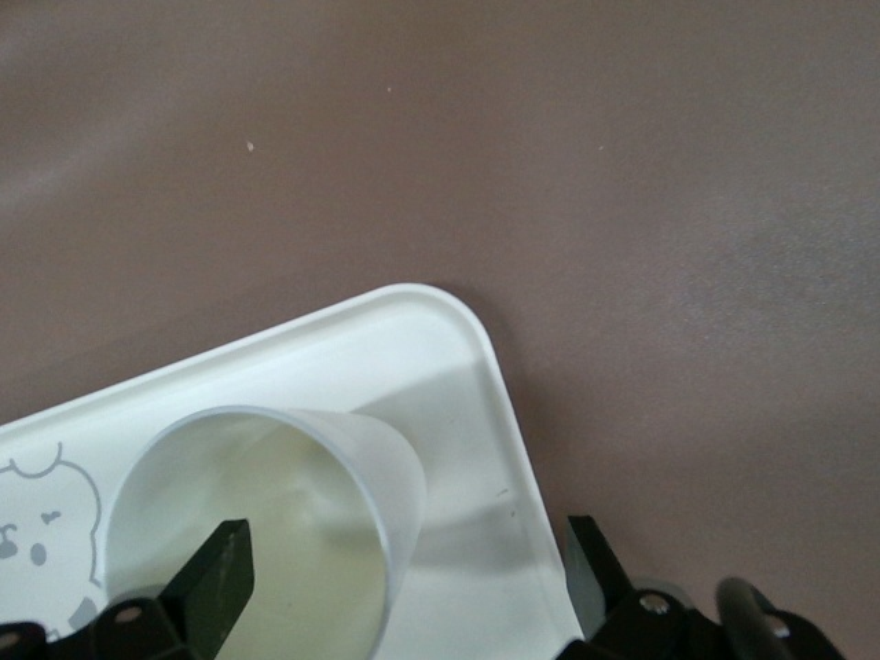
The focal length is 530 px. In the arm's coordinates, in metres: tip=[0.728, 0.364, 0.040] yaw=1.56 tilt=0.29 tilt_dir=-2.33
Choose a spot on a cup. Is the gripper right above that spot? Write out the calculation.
Cup: pixel (327, 484)
Spot straight below the gripper: (408, 525)
Gap right in the image: about -0.042 m
Gap up in the image: about 0.005 m
Image right, in the arm's axes = (cos(yaw), sin(yaw)) = (cos(1.56), sin(1.56)) = (0.011, 1.000)
Image up, in the arm's axes = (-sin(yaw), cos(yaw)) = (-1.000, 0.011)
Move = gap right * image right + gap up * image up = -0.042 * (0.011, 1.000) + 0.005 * (-1.000, 0.011) = (-0.005, -0.042) m
New position = tip + move = (0.728, 0.364) + (-0.005, -0.042) = (0.723, 0.322) m
Distance to move = sqrt((-0.005)^2 + (-0.042)^2) = 0.042 m
Lined up (within 0.02 m)? 0.042 >= 0.02, so no
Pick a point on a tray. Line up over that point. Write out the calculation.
Tray: pixel (399, 354)
Spot straight below the gripper: (408, 525)
Gap right in the image: about -0.013 m
Gap up in the image: about 0.055 m
Image right, in the arm's axes = (cos(yaw), sin(yaw)) = (cos(1.56), sin(1.56)) = (0.011, 1.000)
Image up, in the arm's axes = (-sin(yaw), cos(yaw)) = (-1.000, 0.011)
Move = gap right * image right + gap up * image up = -0.013 * (0.011, 1.000) + 0.055 * (-1.000, 0.011) = (-0.055, -0.012) m
New position = tip + move = (0.728, 0.364) + (-0.055, -0.012) = (0.673, 0.352) m
Distance to move = sqrt((-0.055)^2 + (-0.012)^2) = 0.056 m
Already lined up (within 0.02 m)? 0.056 >= 0.02, so no
